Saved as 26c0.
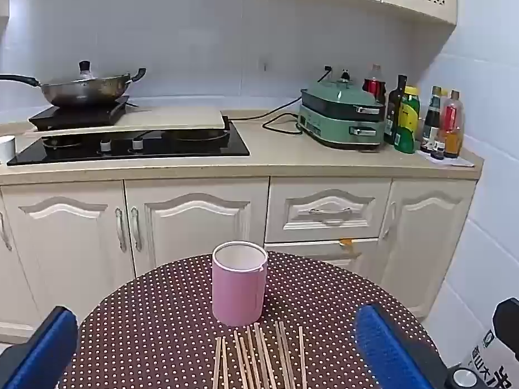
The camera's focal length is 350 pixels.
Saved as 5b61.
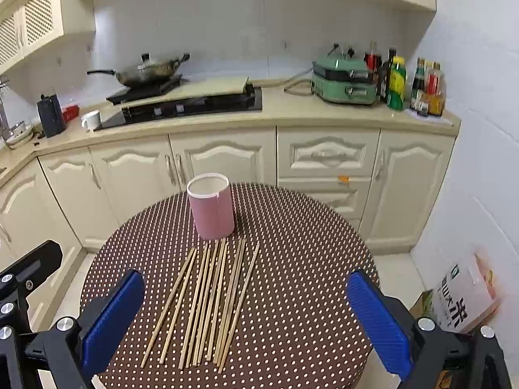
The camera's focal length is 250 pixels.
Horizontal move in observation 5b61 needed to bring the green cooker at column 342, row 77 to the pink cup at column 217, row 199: left.
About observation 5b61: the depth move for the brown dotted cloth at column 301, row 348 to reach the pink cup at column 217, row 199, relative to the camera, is farther
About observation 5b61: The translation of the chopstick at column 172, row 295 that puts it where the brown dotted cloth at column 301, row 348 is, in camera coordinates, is 7.8 in right, 1.9 in down and 3.3 in back.
